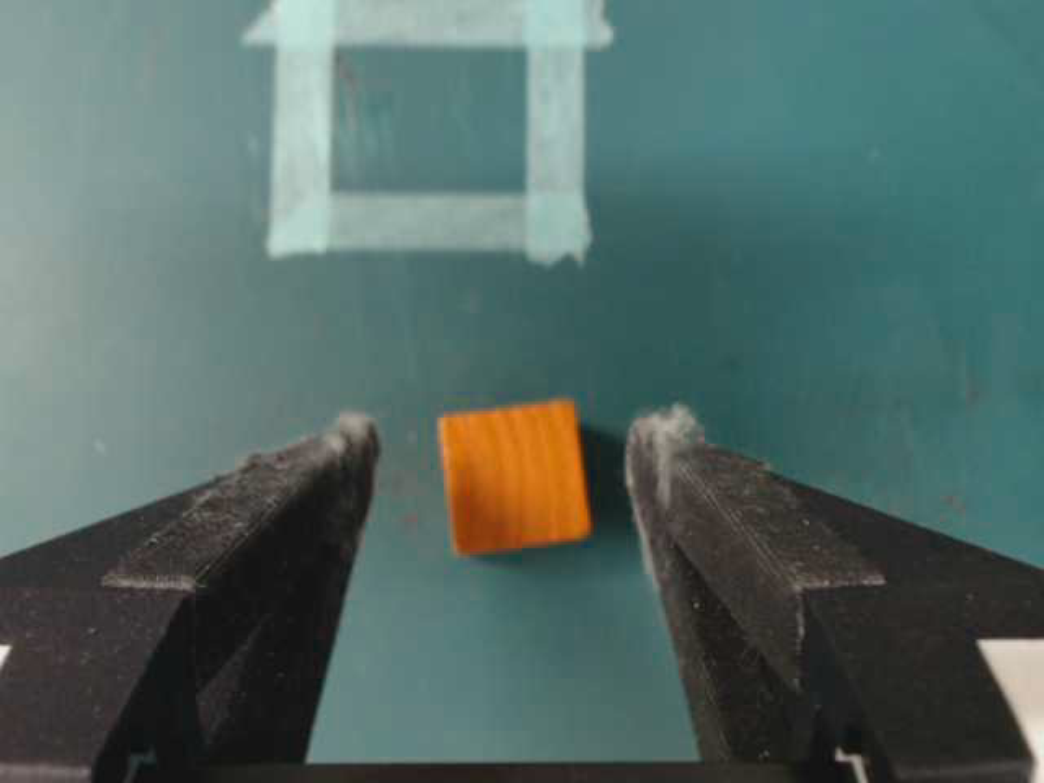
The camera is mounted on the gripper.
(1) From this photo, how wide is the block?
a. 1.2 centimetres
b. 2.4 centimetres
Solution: b.
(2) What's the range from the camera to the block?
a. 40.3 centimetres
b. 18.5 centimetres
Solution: b.
